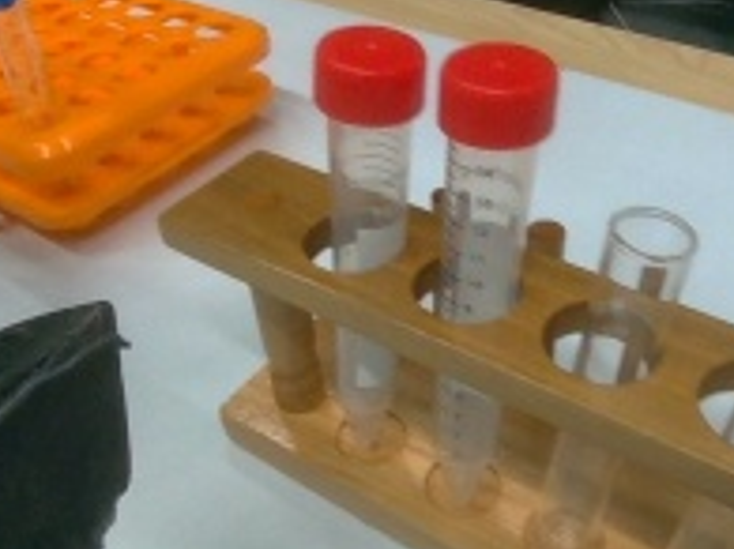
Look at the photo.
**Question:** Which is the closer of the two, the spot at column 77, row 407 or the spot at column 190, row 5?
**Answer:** The spot at column 77, row 407, it seems.

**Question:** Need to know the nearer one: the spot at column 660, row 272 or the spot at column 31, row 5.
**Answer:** The spot at column 660, row 272 is the nearer one.

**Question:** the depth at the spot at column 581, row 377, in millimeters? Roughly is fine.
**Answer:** Estimated at 145mm.

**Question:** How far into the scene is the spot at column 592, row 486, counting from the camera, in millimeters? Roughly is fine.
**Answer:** It's about 173mm away.

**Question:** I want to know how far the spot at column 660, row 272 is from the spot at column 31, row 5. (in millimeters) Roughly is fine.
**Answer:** Around 364mm, point to point.

